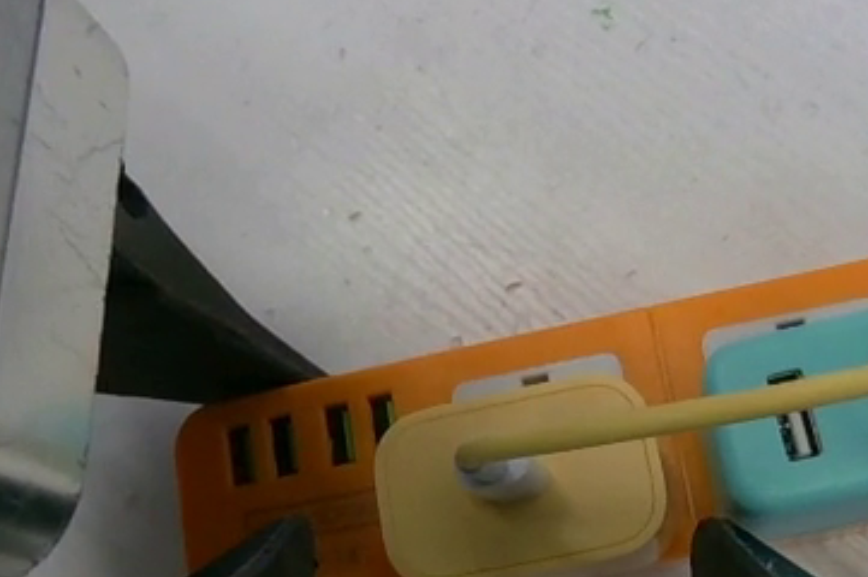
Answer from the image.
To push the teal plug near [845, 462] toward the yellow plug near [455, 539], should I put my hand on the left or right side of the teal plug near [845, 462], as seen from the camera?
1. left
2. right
2. right
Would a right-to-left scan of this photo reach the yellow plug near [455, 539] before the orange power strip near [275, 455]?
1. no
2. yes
2. yes
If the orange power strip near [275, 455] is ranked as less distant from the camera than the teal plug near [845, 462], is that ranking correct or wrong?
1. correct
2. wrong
2. wrong
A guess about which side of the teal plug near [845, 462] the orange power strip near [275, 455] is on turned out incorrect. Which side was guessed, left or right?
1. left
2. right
2. right
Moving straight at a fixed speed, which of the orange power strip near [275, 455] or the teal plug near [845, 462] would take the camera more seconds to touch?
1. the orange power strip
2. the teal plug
1. the orange power strip
